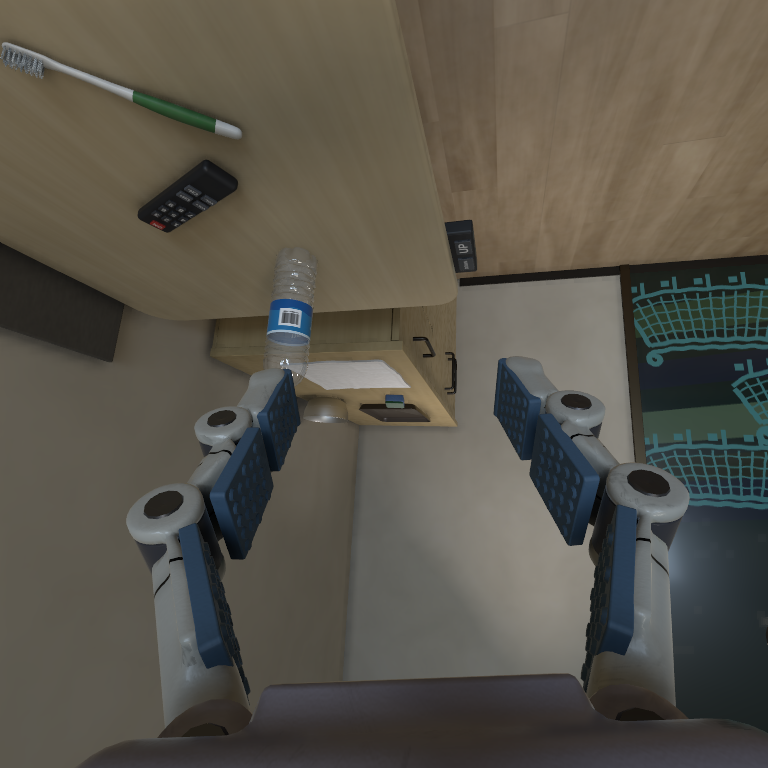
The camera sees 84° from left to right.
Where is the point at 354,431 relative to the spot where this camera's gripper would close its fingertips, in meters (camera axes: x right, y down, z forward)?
(-0.165, 0.251, 2.191)

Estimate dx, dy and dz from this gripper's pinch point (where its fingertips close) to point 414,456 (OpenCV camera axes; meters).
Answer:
(0.159, 0.380, 2.147)

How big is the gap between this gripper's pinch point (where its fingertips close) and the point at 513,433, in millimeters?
37

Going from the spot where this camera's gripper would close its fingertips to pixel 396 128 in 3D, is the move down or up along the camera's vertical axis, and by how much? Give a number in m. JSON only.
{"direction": "up", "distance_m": 0.256}

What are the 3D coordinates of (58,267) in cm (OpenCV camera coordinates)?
(-56.3, -20.1, 73.9)

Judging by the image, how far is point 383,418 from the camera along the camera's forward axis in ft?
6.63

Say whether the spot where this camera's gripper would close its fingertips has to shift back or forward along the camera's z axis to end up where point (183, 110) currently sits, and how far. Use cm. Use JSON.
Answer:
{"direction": "forward", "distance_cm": 25.8}

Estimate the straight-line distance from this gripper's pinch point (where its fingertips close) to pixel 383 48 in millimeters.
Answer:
338

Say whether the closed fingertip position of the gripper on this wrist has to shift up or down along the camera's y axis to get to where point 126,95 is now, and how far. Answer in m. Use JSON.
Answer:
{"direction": "up", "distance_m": 0.267}

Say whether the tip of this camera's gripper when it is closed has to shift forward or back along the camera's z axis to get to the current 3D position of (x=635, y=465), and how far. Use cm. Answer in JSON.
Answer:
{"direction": "back", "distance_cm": 4.6}

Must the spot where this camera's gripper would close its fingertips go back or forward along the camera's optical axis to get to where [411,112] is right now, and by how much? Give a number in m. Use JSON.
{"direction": "forward", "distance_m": 0.256}

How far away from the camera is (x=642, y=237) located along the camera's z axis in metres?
1.98

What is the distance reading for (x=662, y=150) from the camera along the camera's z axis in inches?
58.25

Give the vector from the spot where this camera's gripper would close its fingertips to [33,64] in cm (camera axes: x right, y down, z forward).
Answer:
(-29.6, -27.4, 21.5)

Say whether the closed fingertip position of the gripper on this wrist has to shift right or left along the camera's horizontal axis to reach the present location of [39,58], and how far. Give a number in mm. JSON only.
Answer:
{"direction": "left", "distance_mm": 292}

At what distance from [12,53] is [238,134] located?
18.0 cm

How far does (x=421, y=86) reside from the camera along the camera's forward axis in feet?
4.24

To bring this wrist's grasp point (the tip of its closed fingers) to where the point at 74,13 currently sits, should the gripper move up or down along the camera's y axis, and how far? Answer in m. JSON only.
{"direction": "up", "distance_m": 0.290}
